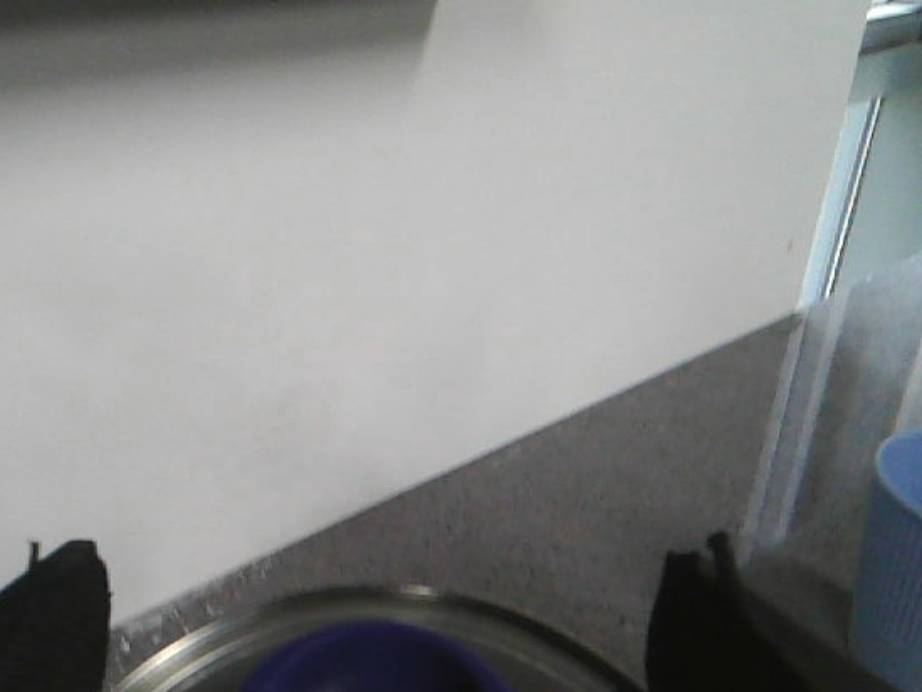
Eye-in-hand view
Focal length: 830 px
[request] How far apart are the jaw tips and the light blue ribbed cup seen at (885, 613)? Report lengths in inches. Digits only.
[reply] 13.5
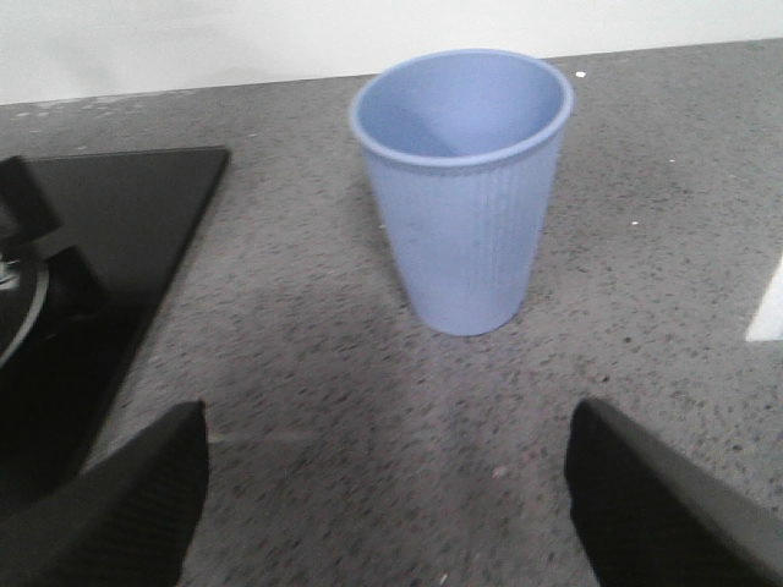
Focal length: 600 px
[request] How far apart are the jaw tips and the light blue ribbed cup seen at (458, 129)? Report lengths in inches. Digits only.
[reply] 6.9
